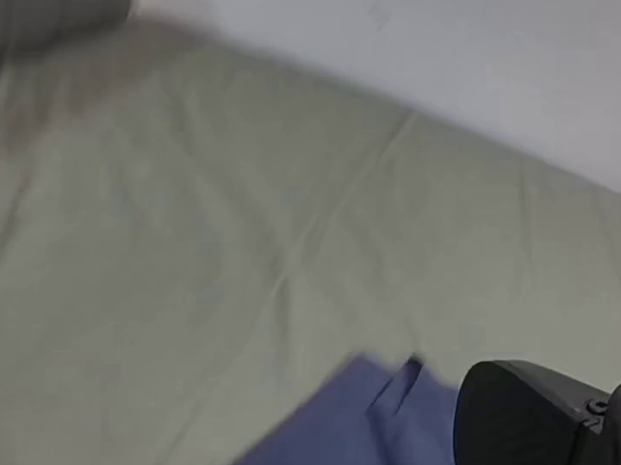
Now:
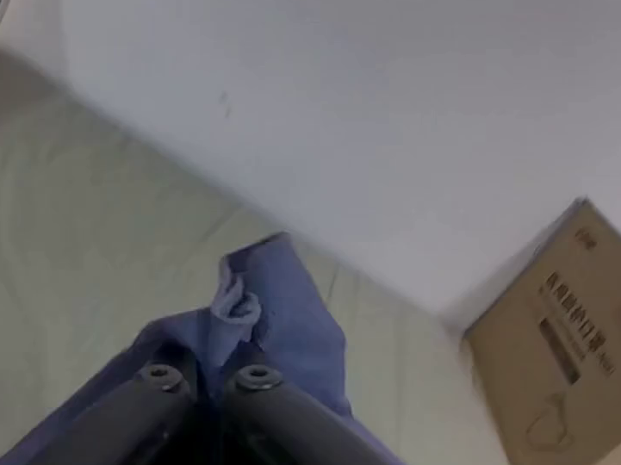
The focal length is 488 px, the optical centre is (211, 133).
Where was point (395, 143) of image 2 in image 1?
[548, 16]
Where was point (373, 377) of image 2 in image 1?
[584, 244]
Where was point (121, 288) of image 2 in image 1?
[327, 176]
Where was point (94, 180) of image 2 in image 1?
[272, 97]
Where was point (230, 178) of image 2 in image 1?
[397, 87]
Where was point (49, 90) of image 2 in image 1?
[204, 39]
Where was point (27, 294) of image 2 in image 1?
[240, 186]
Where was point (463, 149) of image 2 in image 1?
[613, 9]
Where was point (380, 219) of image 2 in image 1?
[551, 98]
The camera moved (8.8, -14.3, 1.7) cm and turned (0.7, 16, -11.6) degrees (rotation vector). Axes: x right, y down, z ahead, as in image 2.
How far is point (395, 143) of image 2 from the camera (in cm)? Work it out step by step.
In image 1: (548, 16)
Lens distortion: too large to triangulate
Depth ≈ 106.9 cm
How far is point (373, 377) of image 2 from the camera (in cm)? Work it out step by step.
In image 1: (584, 244)
Lens distortion: too large to triangulate
Depth ≈ 80.3 cm
